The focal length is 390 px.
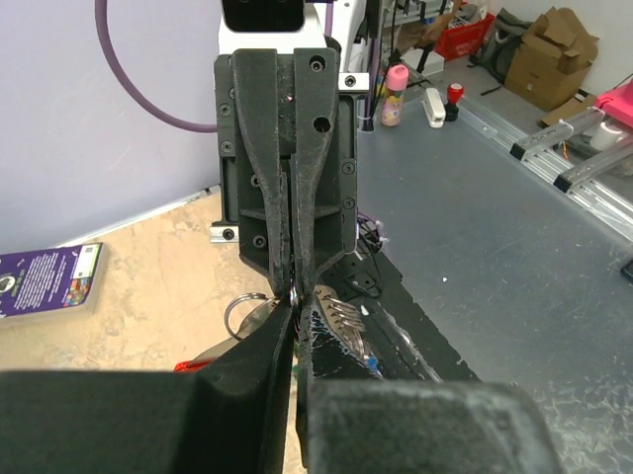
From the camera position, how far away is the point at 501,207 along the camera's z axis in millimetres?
704

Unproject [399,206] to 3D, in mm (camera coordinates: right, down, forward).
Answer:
(142, -61, 706)

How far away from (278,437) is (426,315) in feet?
1.637

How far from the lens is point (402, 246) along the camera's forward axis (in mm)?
649

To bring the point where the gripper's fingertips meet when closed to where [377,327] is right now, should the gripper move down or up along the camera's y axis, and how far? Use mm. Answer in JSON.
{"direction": "down", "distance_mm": 102}

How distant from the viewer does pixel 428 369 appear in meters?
0.516

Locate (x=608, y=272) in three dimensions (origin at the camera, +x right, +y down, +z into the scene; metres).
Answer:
(0.462, 0.051, 0.612)

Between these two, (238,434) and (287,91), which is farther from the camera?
(287,91)

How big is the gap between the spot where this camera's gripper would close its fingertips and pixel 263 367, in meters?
0.070

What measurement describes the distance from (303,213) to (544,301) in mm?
562

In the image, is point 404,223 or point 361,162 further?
point 361,162

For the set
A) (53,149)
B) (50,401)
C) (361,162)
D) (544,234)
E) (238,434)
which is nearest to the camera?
(50,401)

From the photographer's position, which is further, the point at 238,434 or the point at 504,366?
the point at 504,366

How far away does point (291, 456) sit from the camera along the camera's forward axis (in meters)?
0.457

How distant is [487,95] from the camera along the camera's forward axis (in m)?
2.434

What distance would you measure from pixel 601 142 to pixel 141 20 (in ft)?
3.020

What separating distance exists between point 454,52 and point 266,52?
2.922m

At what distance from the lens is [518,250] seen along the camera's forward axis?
25.24 inches

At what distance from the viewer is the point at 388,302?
1.908 feet

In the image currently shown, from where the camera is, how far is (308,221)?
0.147 metres

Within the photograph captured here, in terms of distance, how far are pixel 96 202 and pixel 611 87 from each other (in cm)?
261.8

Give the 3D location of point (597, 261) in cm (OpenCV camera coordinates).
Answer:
(45.4, 3.4, 62.5)

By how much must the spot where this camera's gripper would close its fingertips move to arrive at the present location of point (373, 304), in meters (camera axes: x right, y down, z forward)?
(0.086, 0.072, 0.433)

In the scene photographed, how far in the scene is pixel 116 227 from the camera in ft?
2.312

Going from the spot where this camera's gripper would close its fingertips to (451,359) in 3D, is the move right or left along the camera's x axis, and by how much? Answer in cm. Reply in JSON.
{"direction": "right", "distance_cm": 18.6}

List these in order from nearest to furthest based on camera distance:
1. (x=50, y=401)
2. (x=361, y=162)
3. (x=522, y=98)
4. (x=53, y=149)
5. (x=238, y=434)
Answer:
(x=50, y=401), (x=238, y=434), (x=53, y=149), (x=361, y=162), (x=522, y=98)

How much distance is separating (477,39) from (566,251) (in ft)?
8.384
